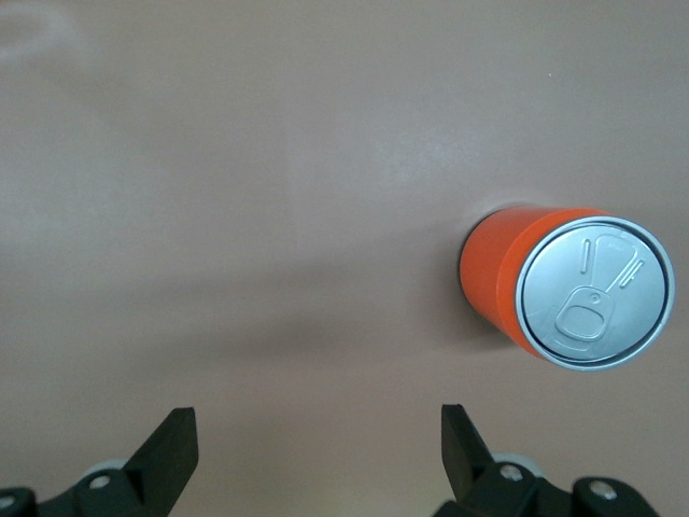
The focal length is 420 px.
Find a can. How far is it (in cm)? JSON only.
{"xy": [575, 282], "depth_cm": 43.3}
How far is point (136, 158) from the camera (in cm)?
62.5
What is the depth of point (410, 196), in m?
0.63
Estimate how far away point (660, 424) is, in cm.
66.9
